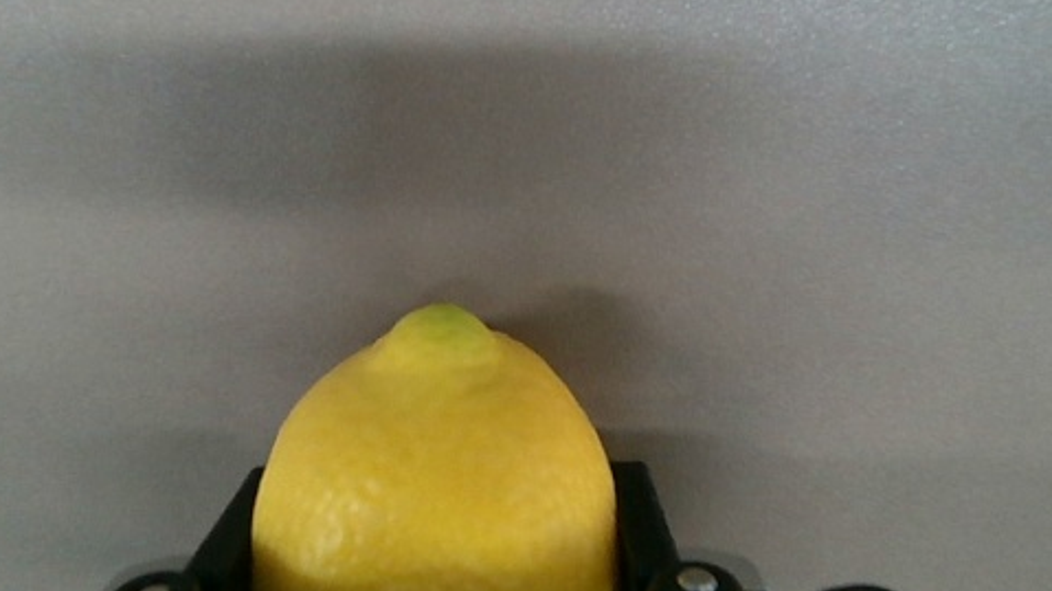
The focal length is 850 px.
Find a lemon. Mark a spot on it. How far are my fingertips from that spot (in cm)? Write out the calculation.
Where the fingertips would meet: at (448, 502), depth ≈ 16.4 cm
Lemon: at (438, 497), depth ≈ 12.0 cm
Forward = object depth − fingertip depth = 12.0 − 16.4 = -4.4 cm
Right of the fingertips ≈ 0.2 cm
Down from the fingertips ≈ -1.7 cm
Straight-line distance = √(forward² + right² + down²) = √((-4.4)² + 0.2² + (-1.7)²) = 4.7 cm
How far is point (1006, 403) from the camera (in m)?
0.156
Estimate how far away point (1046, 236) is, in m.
0.150
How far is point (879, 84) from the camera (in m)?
0.149
